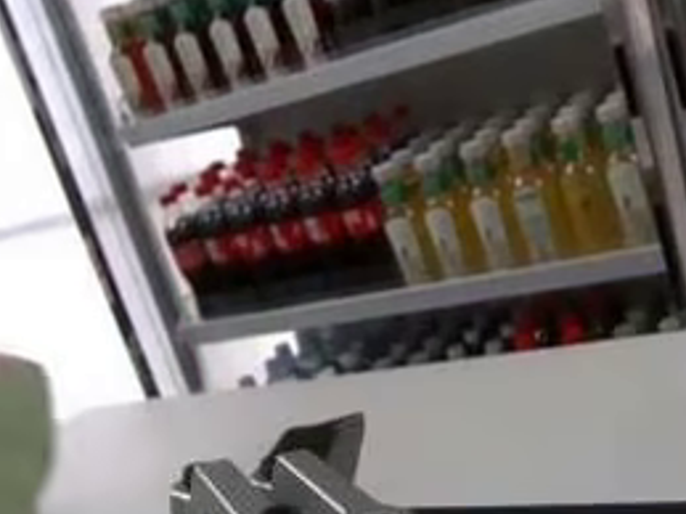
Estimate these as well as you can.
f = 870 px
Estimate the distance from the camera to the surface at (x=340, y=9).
roughly 121 centimetres
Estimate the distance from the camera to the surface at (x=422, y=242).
roughly 127 centimetres
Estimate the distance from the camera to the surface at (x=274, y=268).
roughly 140 centimetres
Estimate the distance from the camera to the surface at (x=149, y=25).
roughly 138 centimetres
